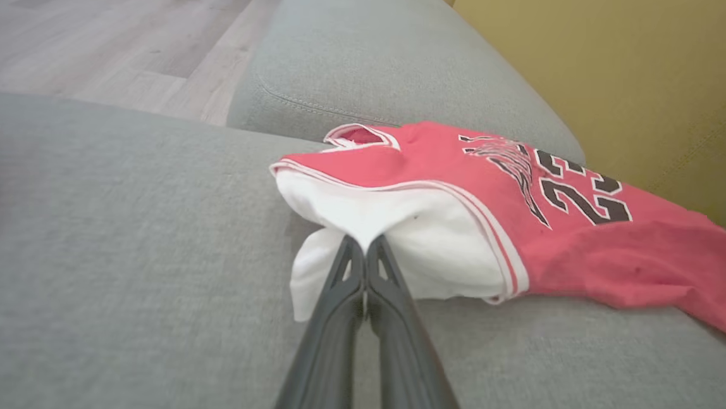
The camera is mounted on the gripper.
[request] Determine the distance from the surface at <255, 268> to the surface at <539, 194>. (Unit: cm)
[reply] 21.1 centimetres.
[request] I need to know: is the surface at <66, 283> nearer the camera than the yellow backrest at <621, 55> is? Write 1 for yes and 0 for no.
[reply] 1
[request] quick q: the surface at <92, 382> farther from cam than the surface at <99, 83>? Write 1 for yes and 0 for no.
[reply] 0
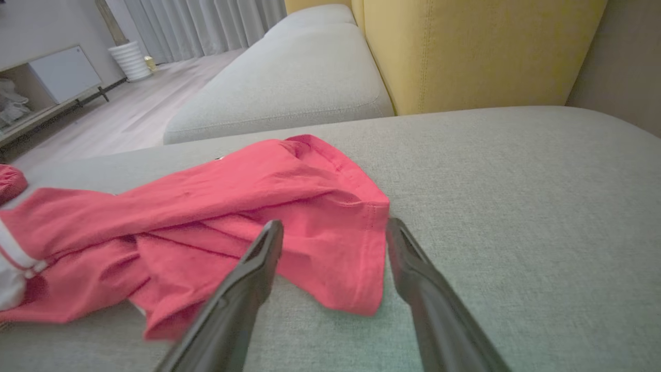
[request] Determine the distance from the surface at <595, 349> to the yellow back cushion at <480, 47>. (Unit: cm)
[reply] 44.5 centimetres.
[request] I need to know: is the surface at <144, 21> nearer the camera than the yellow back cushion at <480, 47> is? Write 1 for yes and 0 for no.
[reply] 0
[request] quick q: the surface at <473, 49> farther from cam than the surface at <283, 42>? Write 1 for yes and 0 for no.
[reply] 0
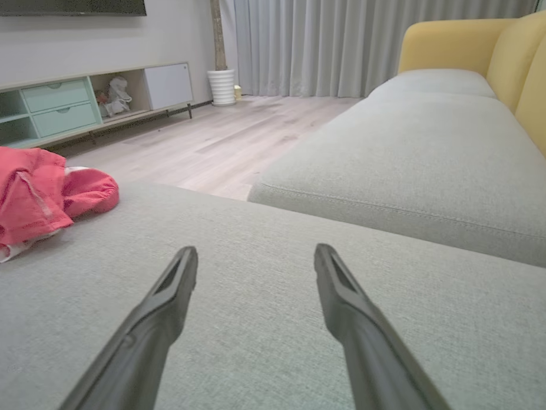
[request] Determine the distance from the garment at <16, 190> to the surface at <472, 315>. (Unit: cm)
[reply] 46.1 centimetres.
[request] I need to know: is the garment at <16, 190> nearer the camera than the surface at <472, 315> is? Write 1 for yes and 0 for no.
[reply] 0
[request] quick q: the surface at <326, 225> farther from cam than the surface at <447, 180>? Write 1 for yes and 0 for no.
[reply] 0
